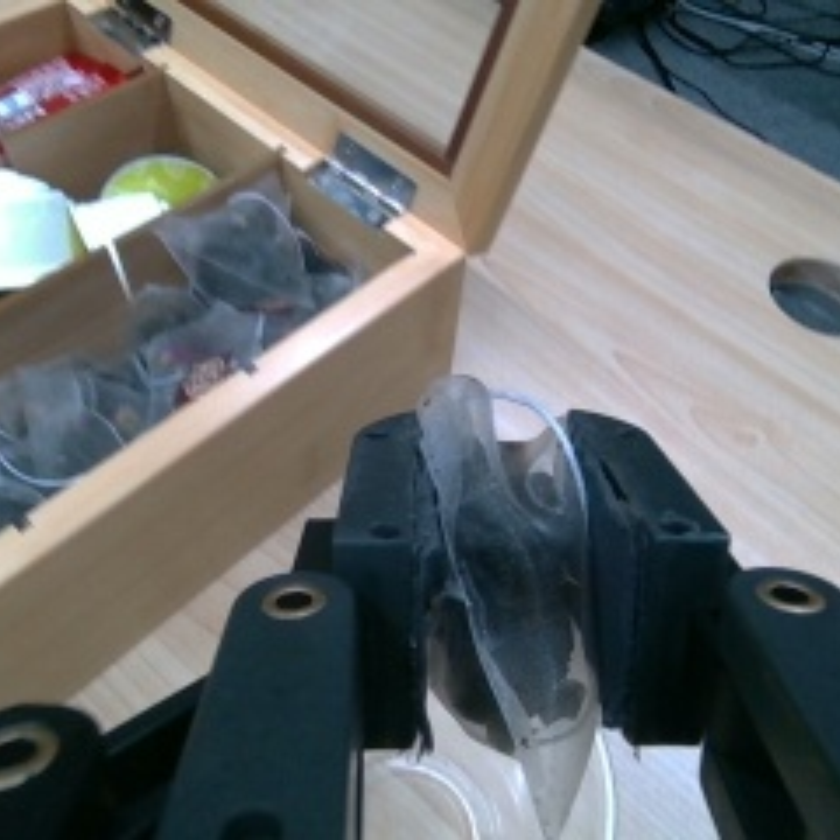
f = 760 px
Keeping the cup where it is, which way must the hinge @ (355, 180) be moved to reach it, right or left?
Left

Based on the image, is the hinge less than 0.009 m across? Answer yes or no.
No

